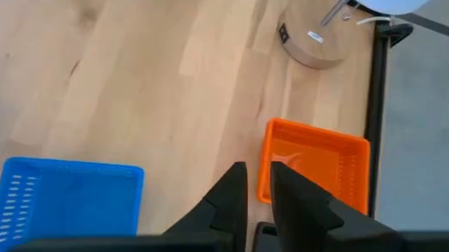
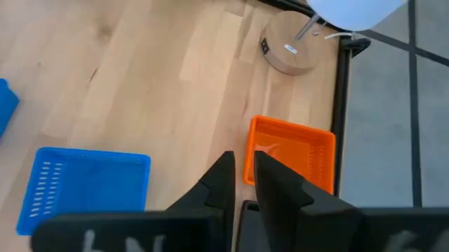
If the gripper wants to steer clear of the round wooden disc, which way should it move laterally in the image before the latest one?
Left.
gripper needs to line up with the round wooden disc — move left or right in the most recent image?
Right.
